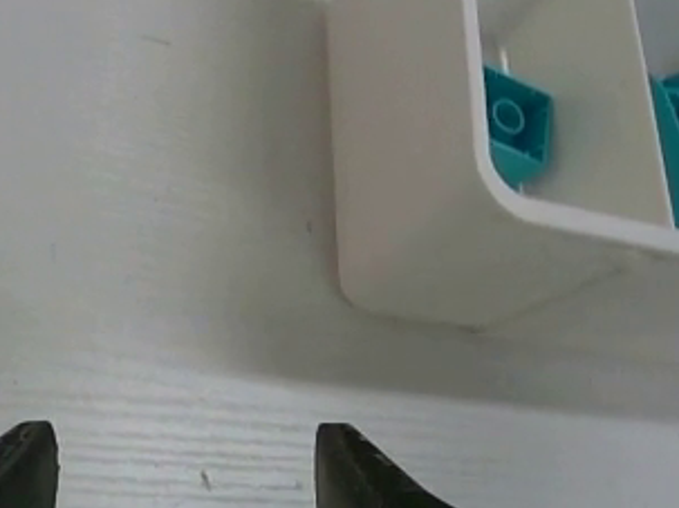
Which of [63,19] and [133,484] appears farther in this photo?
[63,19]

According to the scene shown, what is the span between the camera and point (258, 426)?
0.857ft

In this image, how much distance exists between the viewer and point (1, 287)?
0.24 meters

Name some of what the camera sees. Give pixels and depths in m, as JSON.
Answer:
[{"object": "teal brick", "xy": [516, 133], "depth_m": 0.321}]

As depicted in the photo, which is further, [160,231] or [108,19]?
[108,19]

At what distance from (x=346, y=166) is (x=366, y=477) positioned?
18.9 cm

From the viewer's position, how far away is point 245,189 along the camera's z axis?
292mm

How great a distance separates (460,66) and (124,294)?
11.4 cm

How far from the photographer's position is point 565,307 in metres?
0.28

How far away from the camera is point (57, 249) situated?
0.830 ft

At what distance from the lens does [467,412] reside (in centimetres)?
29.9

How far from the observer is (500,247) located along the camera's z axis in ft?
0.77

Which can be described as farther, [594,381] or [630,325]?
[594,381]

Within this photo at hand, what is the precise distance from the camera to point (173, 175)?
0.28 m

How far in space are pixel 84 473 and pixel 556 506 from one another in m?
0.16

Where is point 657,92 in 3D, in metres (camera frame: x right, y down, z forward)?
(0.112, -0.056, 0.335)

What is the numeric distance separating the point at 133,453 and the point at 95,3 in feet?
0.50

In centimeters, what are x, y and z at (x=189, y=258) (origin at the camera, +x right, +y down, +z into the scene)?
(-4.7, 0.2, 27.2)
